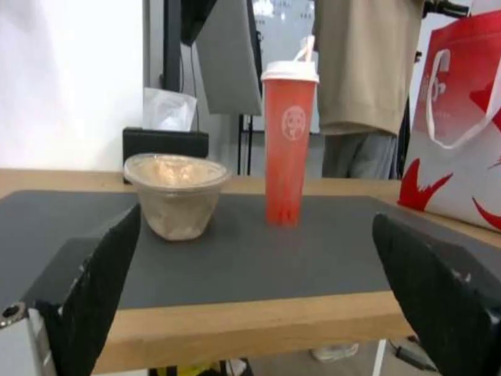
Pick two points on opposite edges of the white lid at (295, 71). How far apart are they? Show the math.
Real span ~ 7.5 cm
Opposite edges: (266, 70), (316, 72)
Apparent span = sqrt((316 - 266)**2 + (72 - 70)**2) = 50 px
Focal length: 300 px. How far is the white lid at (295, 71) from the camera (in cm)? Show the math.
Distance from the camera = focal length * real span / apparent span = 300 * 7.5 / 50 = 45.0 cm
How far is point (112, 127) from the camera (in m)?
0.807
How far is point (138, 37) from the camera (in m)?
0.782
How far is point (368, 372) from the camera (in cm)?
112.4
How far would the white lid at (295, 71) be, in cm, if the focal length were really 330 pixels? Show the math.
Distance from the camera = focal length * real span / apparent span = 330 * 7.5 / 50 = 49.5 cm
